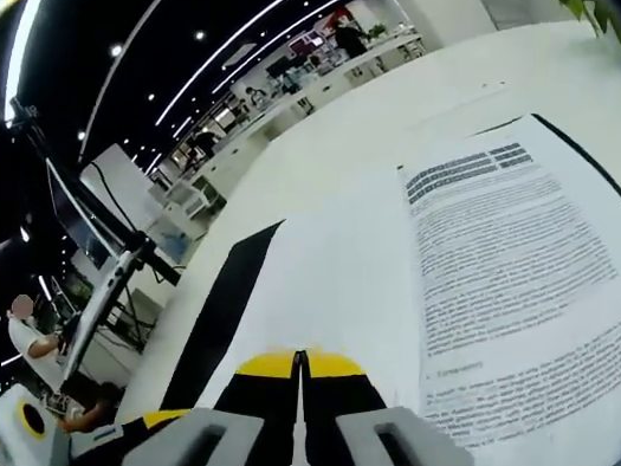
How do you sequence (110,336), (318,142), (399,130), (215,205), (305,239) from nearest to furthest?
(305,239) → (399,130) → (318,142) → (110,336) → (215,205)

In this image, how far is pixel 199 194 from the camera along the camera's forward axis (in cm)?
288.8

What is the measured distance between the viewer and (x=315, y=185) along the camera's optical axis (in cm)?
38.9

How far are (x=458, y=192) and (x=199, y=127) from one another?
6028 mm

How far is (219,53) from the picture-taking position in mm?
4046

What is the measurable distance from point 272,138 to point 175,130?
3.700 metres

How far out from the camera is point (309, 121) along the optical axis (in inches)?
33.91

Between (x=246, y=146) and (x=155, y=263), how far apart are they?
6.880ft

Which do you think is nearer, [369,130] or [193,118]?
[369,130]

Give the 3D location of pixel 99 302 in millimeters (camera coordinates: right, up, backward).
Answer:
(-355, -114, -299)

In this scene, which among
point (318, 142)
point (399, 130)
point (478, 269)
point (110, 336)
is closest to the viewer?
point (478, 269)

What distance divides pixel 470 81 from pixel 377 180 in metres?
0.322

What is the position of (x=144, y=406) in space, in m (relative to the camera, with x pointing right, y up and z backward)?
(-0.231, -0.244, -0.230)

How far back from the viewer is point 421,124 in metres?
0.319

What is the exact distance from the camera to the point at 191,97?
4.822m

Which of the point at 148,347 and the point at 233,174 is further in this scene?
the point at 233,174

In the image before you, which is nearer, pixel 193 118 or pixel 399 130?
pixel 399 130

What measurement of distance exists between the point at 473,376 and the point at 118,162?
5335 mm

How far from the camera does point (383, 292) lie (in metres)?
0.163

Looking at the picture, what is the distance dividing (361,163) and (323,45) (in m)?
4.904

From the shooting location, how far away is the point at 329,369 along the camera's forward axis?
8.5 centimetres

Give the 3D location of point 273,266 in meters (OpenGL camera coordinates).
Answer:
(-0.043, -0.039, -0.289)

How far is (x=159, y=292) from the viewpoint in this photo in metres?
1.615
